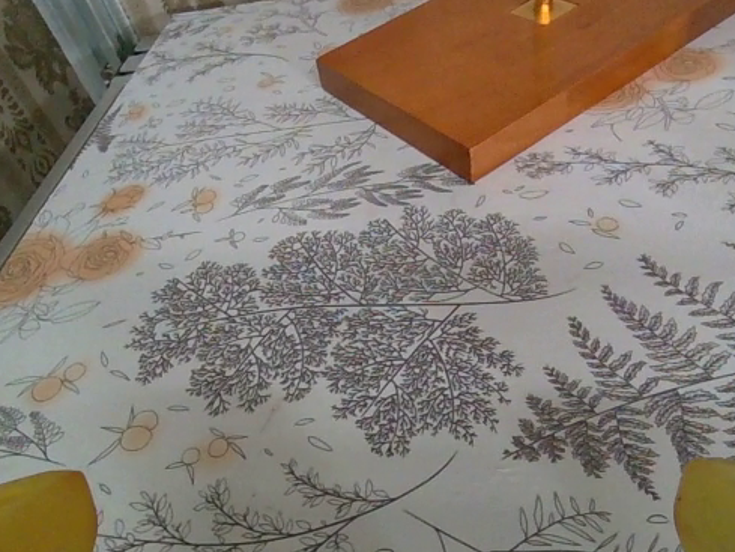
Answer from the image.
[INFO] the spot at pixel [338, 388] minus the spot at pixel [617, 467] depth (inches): 1.3
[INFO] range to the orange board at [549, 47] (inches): 10.8
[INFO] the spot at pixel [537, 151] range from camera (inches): 10.0
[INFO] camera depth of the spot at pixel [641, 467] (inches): 6.2
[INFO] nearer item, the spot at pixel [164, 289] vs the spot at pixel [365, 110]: spot at pixel [164, 289]
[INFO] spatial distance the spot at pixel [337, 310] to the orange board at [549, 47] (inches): 6.5
